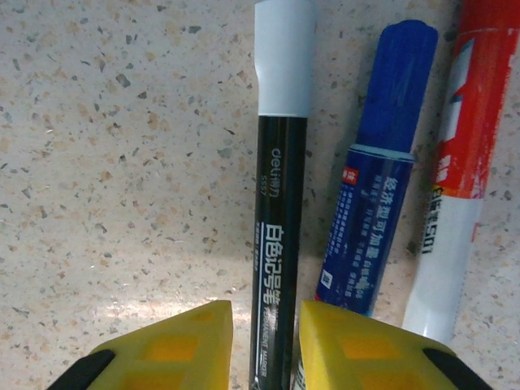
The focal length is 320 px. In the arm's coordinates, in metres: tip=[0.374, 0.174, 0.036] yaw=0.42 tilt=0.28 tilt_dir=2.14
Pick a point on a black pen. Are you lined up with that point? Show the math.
Black pen: at (276, 244)
Going straight down, the gripper lands at: (266, 302)
Offset right in the picture ~ 0.002 m
Offset up in the picture ~ 0.020 m
Picture right, in the arm's axes = (cos(yaw), sin(yaw)) = (cos(0.42), sin(0.42)) = (0.913, 0.408)
Picture up, in the arm's axes = (-sin(yaw), cos(yaw)) = (-0.408, 0.913)
Move = offset right * picture right + offset up * picture up = 0.002 * (0.913, 0.408) + 0.020 * (-0.408, 0.913) = (-0.006, 0.019) m
New position = tip + move = (0.374, 0.174) + (-0.006, 0.019) = (0.368, 0.193) m
Length of the move = sqrt((-0.006)**2 + 0.019**2) = 0.01992 m
Lined up (within 0.02 m)? 0.01992 < 0.02, so yes
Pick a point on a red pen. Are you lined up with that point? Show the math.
Red pen: at (463, 155)
Going straight down, the gripper lands at: (266, 302)
Offset right in the picture ~ 0.056 m
Offset up in the picture ~ 0.046 m
Picture right, in the arm's axes = (cos(yaw), sin(yaw)) = (cos(0.42), sin(0.42)) = (0.913, 0.408)
Picture up, in the arm's axes = (-sin(yaw), cos(yaw)) = (-0.408, 0.913)
Move = offset right * picture right + offset up * picture up = 0.056 * (0.913, 0.408) + 0.046 * (-0.408, 0.913) = (0.032, 0.065) m
New position = tip + move = (0.374, 0.174) + (0.032, 0.065) = (0.406, 0.239) m
Length of the move = sqrt(0.032**2 + 0.065**2) = 0.072 m
Lined up (within 0.02 m)? 0.072 >= 0.02, so no
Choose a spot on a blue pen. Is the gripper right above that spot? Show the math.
Blue pen: at (370, 220)
Going straight down, the gripper lands at: (266, 302)
Offset right in the picture ~ 0.029 m
Offset up in the picture ~ 0.029 m
Picture right, in the arm's axes = (cos(yaw), sin(yaw)) = (cos(0.42), sin(0.42)) = (0.913, 0.408)
Picture up, in the arm's axes = (-sin(yaw), cos(yaw)) = (-0.408, 0.913)
Move = offset right * picture right + offset up * picture up = 0.029 * (0.913, 0.408) + 0.029 * (-0.408, 0.913) = (0.015, 0.038) m
New position = tip + move = (0.374, 0.174) + (0.015, 0.038) = (0.389, 0.212) m
Length of the move = sqrt(0.015**2 + 0.038**2) = 0.041 m
Lined up (within 0.02 m)? 0.041 >= 0.02, so no
